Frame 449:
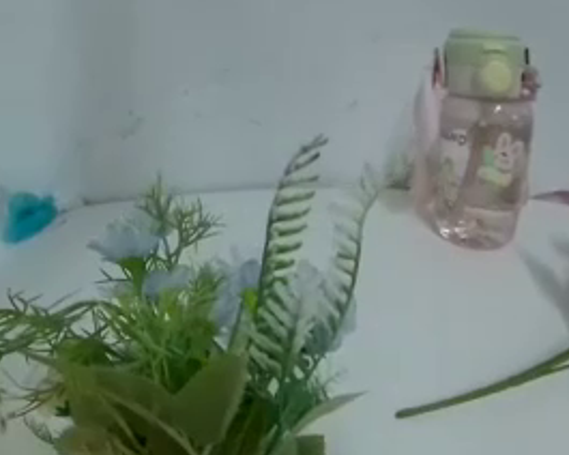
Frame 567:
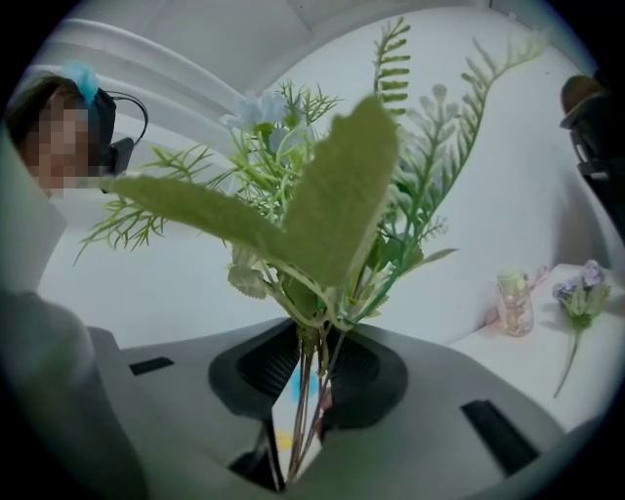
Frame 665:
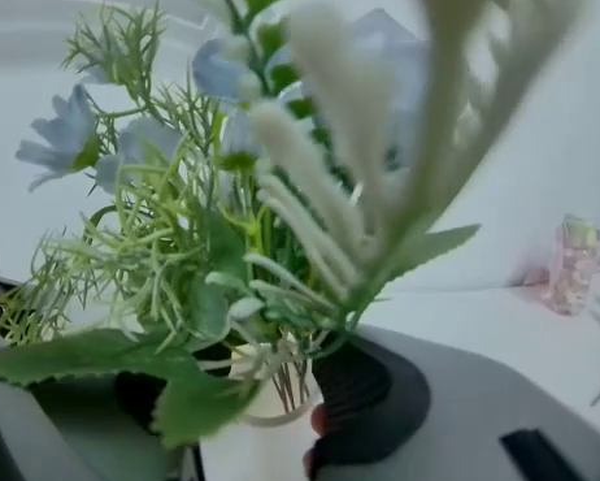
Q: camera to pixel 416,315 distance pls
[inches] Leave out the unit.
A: 15.4
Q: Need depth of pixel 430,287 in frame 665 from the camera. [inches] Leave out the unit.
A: 17.7
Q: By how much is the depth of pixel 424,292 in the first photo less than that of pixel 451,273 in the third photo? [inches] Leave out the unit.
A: 6.6
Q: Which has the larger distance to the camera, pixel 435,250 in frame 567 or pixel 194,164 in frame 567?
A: pixel 194,164 in frame 567
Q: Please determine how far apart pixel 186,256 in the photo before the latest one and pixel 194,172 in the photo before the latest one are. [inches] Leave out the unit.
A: 19.2
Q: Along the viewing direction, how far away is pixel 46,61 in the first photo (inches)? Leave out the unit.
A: 18.8
